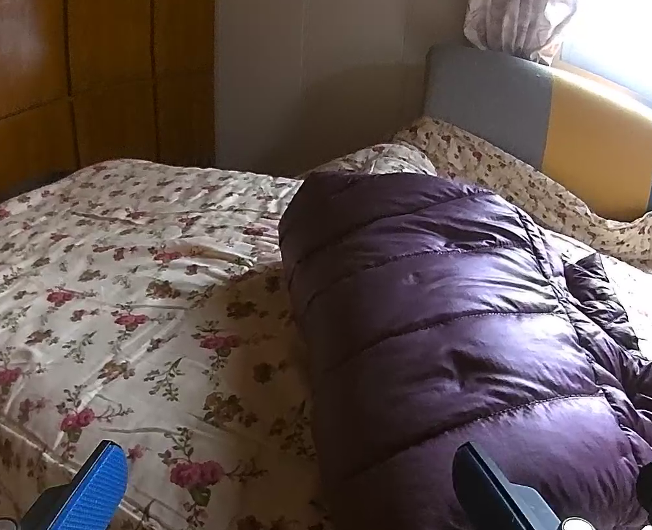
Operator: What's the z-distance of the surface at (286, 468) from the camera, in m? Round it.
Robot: 0.21 m
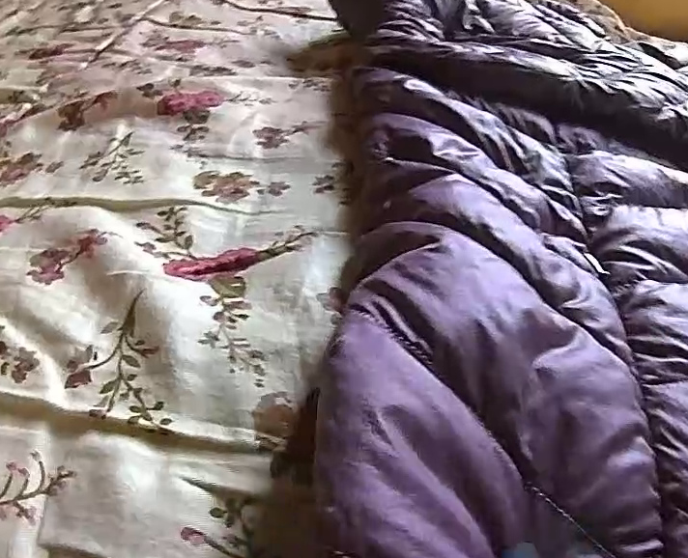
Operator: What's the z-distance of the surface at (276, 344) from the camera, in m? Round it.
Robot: 0.17 m
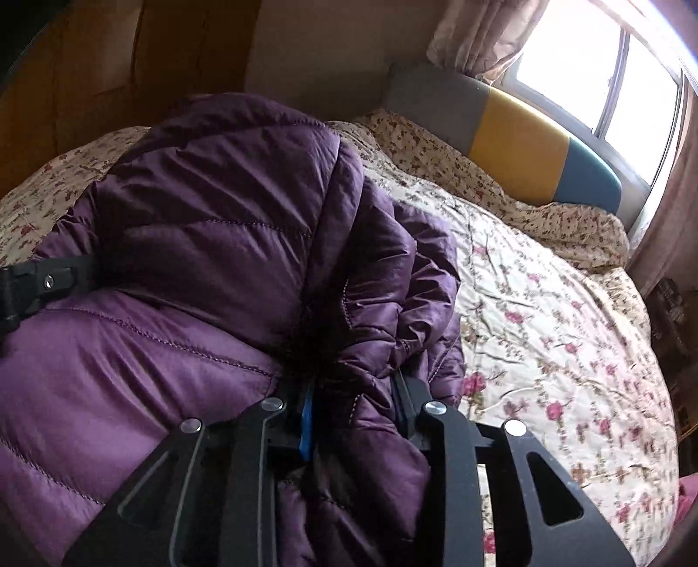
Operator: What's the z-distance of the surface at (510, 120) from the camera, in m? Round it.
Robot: 0.70 m
